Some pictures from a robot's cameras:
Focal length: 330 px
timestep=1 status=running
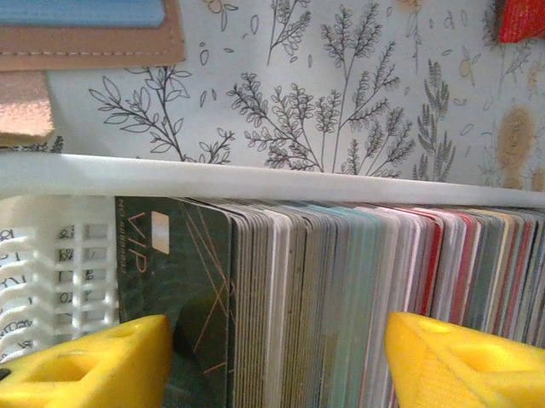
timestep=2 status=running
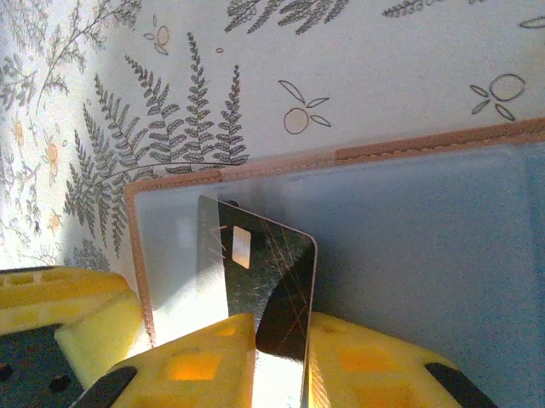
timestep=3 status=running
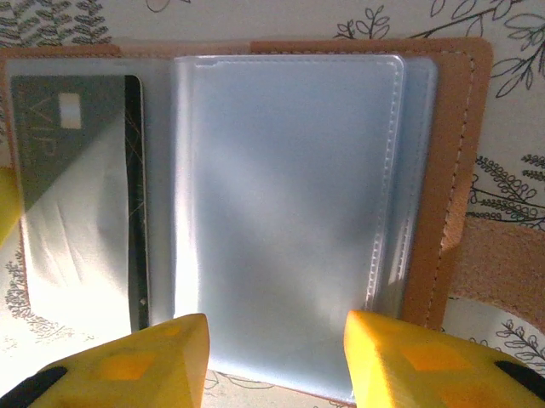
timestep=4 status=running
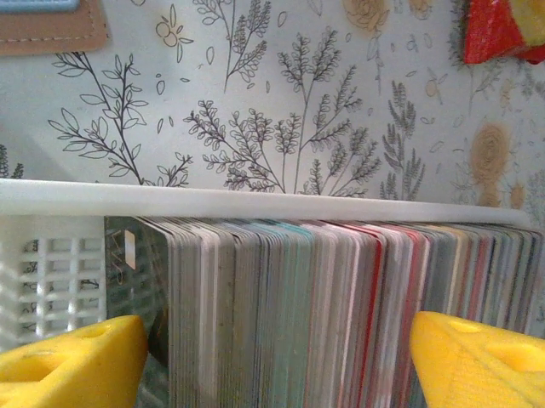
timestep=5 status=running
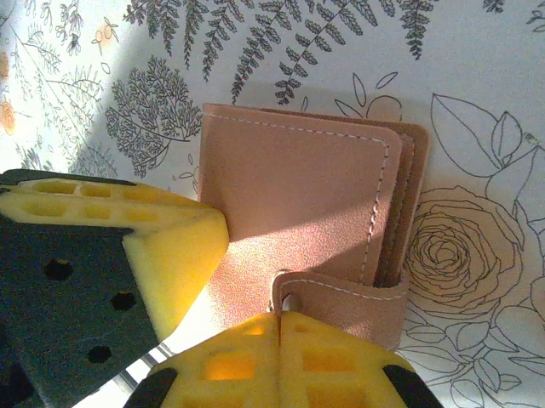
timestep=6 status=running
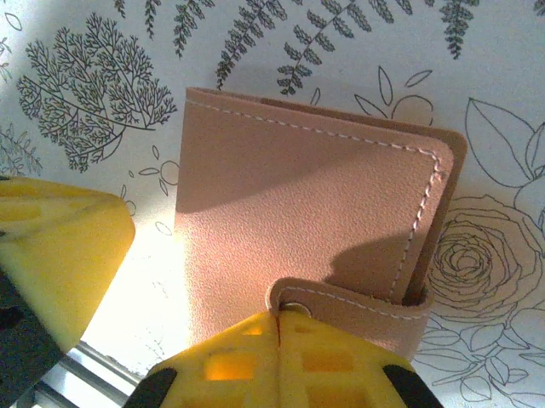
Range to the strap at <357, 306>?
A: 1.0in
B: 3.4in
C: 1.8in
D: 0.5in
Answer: B
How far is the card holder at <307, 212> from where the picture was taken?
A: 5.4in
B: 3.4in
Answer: B
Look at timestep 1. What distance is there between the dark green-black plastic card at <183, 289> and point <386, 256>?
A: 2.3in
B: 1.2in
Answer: A
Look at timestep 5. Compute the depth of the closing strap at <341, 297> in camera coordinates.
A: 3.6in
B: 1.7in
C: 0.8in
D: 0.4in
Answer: A
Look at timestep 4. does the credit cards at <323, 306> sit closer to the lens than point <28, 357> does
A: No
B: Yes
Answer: A
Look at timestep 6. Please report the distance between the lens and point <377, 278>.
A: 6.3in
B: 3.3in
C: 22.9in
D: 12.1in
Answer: B
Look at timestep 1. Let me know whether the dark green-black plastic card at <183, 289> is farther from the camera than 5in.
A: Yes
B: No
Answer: B
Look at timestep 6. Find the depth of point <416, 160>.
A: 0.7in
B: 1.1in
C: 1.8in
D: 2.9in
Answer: D
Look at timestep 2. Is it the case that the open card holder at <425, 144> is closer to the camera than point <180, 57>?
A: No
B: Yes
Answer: B
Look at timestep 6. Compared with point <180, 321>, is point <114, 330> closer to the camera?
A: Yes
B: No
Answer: B
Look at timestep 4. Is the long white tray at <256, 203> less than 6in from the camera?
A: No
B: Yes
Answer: B
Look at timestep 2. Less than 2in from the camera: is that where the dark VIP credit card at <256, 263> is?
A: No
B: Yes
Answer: A
